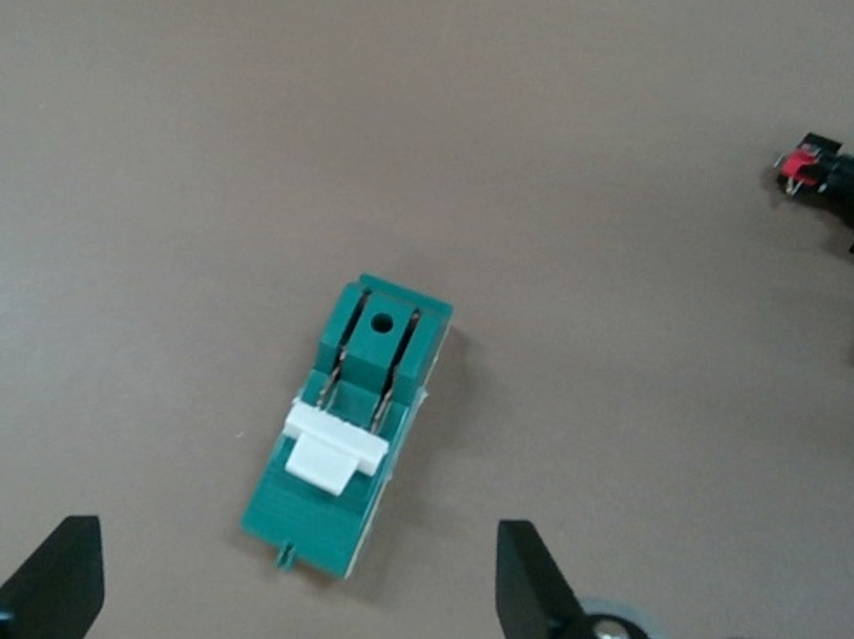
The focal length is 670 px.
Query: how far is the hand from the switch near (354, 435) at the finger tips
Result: 8.6 cm
